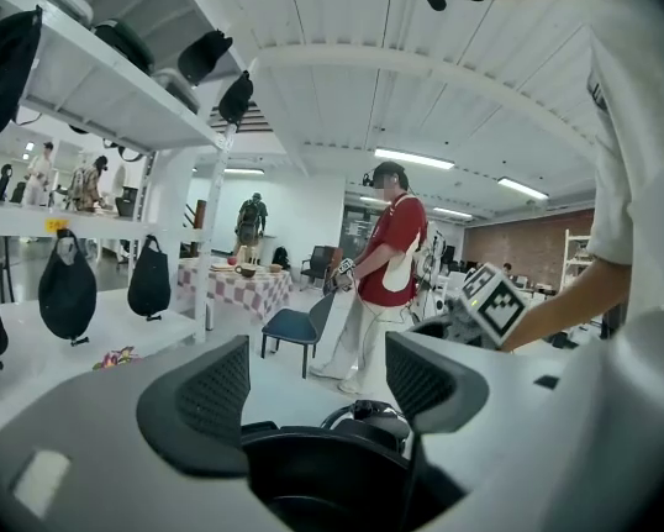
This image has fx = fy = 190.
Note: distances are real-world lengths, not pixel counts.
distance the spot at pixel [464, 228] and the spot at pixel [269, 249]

Straight line: 5.30 meters.

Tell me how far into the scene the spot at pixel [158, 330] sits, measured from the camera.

About 0.56 meters.

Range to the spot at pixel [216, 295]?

It's about 1.04 meters away.

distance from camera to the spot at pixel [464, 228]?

4.66 meters or so.

